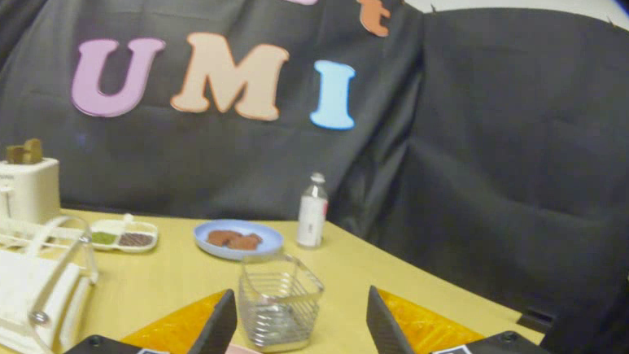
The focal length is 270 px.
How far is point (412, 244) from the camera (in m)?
1.112
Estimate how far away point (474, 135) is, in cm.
92.2
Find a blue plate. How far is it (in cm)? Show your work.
Position in the image: (244, 227)
Edge pixels: (194, 237), (283, 242)
Span in pixels = sqrt((283 - 194)^2 + (242 - 237)^2) = 89 px
Real span: about 21.1 cm
Distance = focal length * real span / span in pixels = 270 * 21.1 / 89 = 64.0 cm
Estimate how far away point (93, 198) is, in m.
0.662
